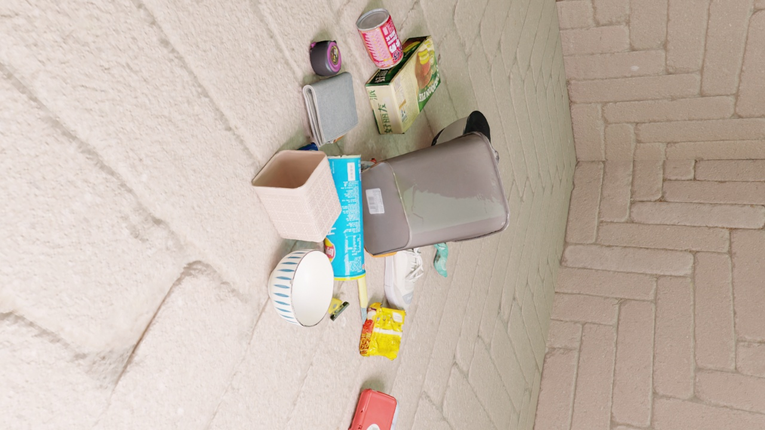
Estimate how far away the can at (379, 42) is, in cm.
104.1
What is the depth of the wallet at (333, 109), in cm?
92.5
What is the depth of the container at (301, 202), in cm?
81.7
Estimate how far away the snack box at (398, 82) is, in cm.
115.3
